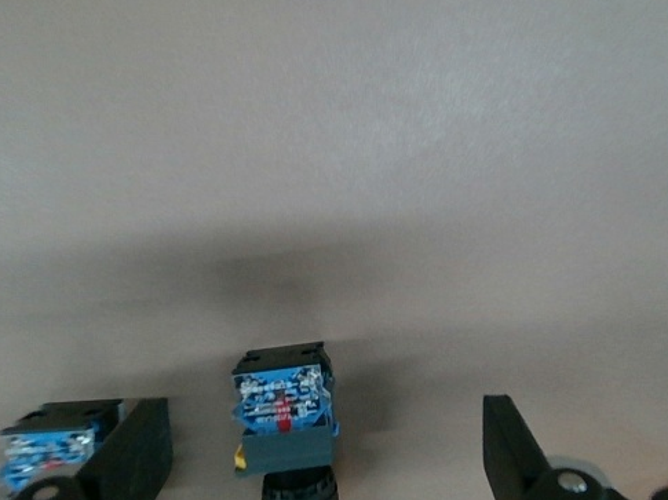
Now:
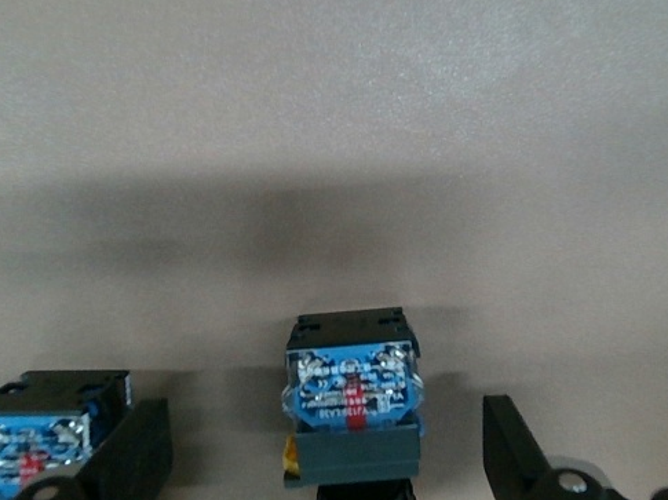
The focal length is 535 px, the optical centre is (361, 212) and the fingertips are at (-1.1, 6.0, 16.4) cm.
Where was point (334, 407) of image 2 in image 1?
[267, 415]
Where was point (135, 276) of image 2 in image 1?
[123, 326]
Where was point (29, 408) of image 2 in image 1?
[48, 426]
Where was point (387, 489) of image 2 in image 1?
[311, 475]
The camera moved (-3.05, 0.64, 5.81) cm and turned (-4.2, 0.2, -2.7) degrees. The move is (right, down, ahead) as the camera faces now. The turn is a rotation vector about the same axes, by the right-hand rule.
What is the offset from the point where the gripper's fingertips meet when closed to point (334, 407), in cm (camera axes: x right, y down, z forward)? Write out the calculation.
Same point in image 1: (267, 415)
Lens distortion: small
Without the rotation = (267, 415) rotated by (4.2, -0.2, 2.7) degrees = (259, 367)
Parallax in x = 259 - 334 = -75 px
Pixels from centre = 259 - 361 = -102 px
Depth = (focal length * move right - pixels from centre * move ahead) / parallax = (535 * (-3.05) - (-102) * 5.81) / (-75) = (-1631.75 - (-592.62)) / (-75) = -1039.13 / (-75) = 13.9 cm
Right of the camera = (x - centre x) * depth / focal length = (334 - 361) * 13.9 / 535 = -0.7 cm
Down from the camera = (y - centre y) * depth / focal length = (407 - 212) * 13.9 / 535 = 5.1 cm
From the fingertips = (right, down, depth) - fingertips = (-0.7, 5.1, 13.9) - (-1.1, 6.0, 16.4) = (0.4, -0.9, -2.5) cm
Between the fingers? maybe
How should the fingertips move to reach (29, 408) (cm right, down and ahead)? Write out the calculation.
Same point in image 1: (48, 426)
Lens distortion: small
Without the rotation = (48, 426) rotated by (4.2, -0.2, 2.7) degrees = (45, 368)
Parallax in y = 368 - 408 = -40 px
Pixels from centre = 368 - 212 = 156 px
Depth = (focal length * move down - pixels from centre * move ahead) / parallax = (535 * 0.64 - 156 * 5.81) / (-40) = (342.4 - 906.36) / (-40) = -563.96 / (-40) = 14.1 cm
Right of the camera ≈ -8.9 cm
Down from the camera ≈ 5.2 cm
From the fingertips = (right, down, depth) - fingertips = (-8.9, 5.2, 14.1) - (-1.1, 6.0, 16.4) = (-7.8, -0.8, -2.3) cm
Between the fingers? no
